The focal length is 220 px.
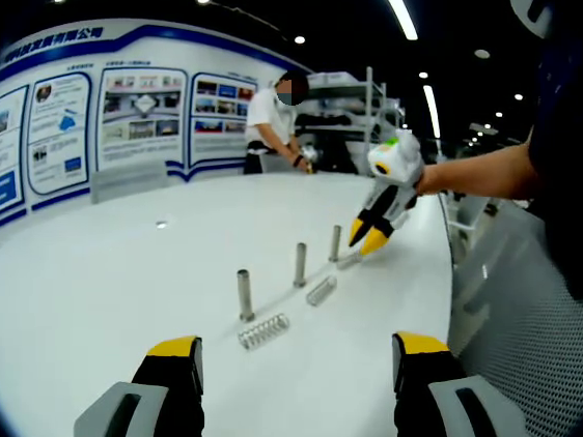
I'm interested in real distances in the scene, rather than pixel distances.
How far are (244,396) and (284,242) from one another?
0.302m

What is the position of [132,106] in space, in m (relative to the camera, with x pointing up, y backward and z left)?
(1.109, -1.481, 1.502)

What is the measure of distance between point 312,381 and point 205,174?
255.8 centimetres

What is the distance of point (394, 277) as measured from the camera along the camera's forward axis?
307mm

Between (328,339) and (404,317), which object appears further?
(404,317)

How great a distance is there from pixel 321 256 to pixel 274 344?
0.659 feet

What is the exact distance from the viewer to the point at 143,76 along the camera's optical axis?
4.742 feet

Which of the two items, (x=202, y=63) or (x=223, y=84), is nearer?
(x=202, y=63)

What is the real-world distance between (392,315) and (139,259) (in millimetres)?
400

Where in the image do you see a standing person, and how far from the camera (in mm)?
(276, 115), 1423 mm

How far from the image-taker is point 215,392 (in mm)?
126

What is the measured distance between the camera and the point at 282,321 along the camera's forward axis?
211 millimetres

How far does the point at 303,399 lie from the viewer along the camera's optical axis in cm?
12.8

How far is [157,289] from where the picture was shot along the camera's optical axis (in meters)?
0.244

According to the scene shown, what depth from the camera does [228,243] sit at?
15.51 inches

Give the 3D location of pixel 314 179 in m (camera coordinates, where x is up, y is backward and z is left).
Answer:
(0.236, -1.310, -0.140)

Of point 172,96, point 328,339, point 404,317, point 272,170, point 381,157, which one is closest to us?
point 328,339

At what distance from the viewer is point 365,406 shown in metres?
0.117
